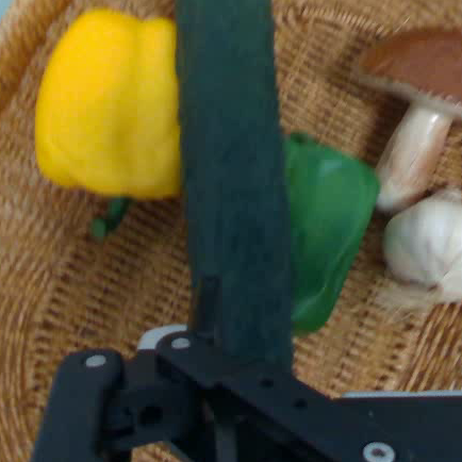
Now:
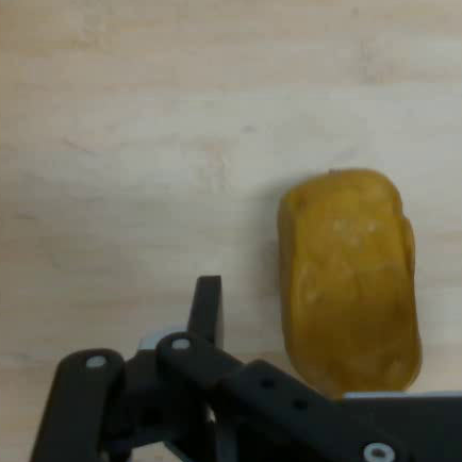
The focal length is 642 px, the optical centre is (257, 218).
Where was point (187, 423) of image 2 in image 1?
moved
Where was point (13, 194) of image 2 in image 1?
out of view
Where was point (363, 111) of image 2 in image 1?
out of view
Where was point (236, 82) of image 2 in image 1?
out of view
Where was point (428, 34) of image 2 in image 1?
out of view
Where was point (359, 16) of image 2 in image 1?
out of view
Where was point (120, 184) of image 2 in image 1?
out of view
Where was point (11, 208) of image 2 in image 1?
out of view
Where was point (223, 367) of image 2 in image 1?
on the gripper
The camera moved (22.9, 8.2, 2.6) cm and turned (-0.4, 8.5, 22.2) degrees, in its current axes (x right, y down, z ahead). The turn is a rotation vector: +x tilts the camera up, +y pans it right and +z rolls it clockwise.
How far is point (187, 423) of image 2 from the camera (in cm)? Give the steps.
Same point in image 1: it moved, so can't triangulate
Depth ≈ 13.6 cm
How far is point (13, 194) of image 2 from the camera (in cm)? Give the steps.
Same point in image 1: out of view, so can't triangulate
Depth ≈ 27.6 cm
